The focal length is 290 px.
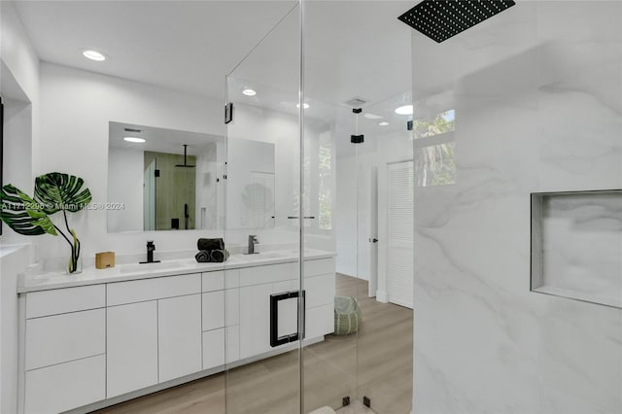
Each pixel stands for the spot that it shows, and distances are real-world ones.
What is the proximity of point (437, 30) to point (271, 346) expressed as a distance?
1.65 m

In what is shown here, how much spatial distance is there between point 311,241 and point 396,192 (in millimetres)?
469

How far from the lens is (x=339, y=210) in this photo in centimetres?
138

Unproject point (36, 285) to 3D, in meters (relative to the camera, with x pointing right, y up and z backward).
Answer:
(-1.62, -0.46, -1.73)

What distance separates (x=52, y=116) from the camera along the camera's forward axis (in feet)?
7.17

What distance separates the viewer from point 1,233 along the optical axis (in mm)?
1861

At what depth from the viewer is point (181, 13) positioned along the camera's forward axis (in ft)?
5.20

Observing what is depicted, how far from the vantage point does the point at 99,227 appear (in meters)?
2.35

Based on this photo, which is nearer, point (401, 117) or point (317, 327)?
point (401, 117)

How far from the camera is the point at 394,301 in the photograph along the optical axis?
1261 millimetres

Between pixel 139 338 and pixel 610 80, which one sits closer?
pixel 610 80

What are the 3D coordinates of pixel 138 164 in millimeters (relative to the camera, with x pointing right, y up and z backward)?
(-1525, 374, -2602)

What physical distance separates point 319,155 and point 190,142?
188 centimetres

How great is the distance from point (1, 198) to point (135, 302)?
98 cm

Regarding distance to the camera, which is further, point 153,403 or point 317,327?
point 153,403

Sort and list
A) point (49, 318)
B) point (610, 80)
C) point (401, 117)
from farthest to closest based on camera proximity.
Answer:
point (49, 318) → point (401, 117) → point (610, 80)

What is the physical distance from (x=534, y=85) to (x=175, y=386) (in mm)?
2718

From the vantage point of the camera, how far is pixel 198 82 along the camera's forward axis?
246cm

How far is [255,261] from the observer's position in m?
1.73

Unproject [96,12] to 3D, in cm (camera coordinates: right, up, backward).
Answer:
(-115, 105, -158)

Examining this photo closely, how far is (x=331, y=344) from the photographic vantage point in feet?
4.95

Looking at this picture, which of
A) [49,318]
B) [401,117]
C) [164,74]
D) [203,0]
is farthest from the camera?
[164,74]

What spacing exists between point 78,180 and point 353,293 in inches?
88.6
